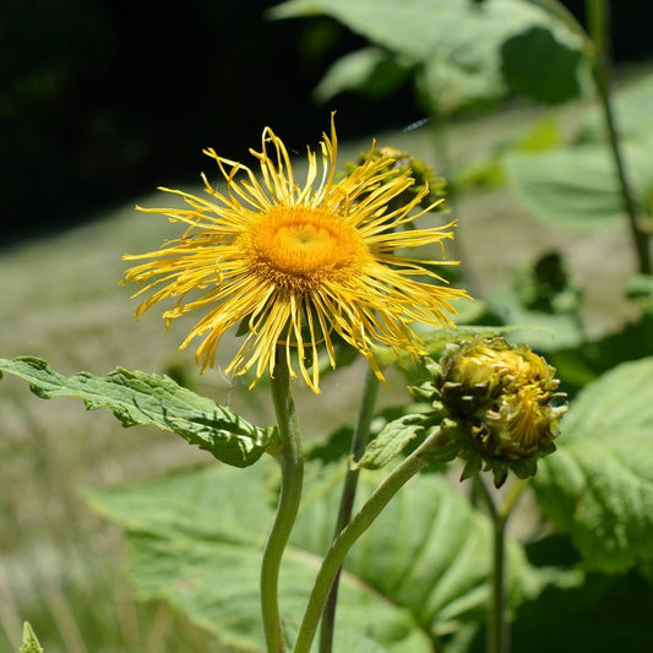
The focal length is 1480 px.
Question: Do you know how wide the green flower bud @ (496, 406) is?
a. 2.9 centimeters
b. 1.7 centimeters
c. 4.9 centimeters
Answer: a

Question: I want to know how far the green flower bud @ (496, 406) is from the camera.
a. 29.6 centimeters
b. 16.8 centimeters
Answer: a

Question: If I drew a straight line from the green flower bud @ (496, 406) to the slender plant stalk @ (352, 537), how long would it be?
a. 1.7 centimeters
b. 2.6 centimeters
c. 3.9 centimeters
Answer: c

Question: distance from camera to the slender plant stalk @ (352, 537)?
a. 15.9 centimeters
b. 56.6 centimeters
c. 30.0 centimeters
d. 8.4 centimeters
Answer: c

